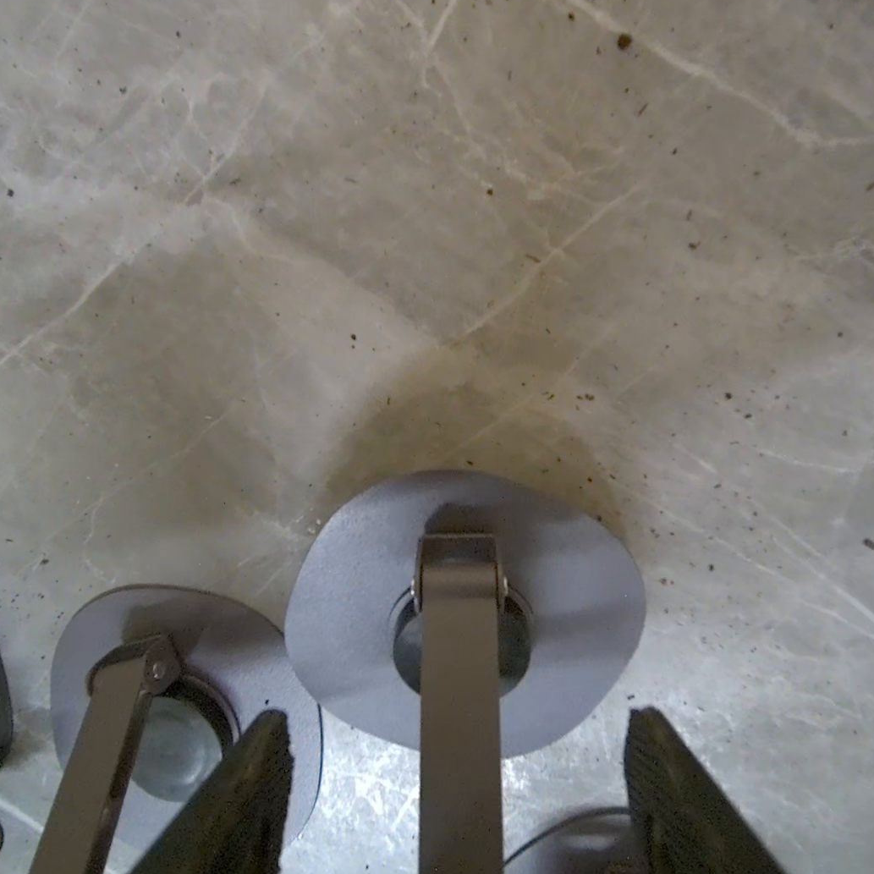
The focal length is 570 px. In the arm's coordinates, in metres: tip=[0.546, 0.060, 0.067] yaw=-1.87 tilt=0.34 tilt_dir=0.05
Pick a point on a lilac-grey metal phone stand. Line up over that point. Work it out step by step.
Lilac-grey metal phone stand: at (463, 610)
Where the gripper would land: (452, 736)
Offset right in the picture ≈ 0.000 m
Offset up in the picture ≈ 0.013 m
Picture right, in the arm's axes = (cos(yaw), sin(yaw)) = (cos(-1.87), sin(-1.87)) = (-0.295, -0.956)
Picture up, in the arm's axes = (-sin(yaw), cos(yaw)) = (0.956, -0.295)
Move = offset right × picture right + offset up × picture up = 0.000 × (-0.295, -0.956) + 0.013 × (0.956, -0.295) = (0.012, -0.004) m
New position = tip + move = (0.546, 0.060) + (0.012, -0.004) = (0.558, 0.056) m
Length of the move = √(0.012² + (-0.004)²) = 0.013 m
Lined up to begin with (within 0.02 m)? 0.013 < 0.02, so yes
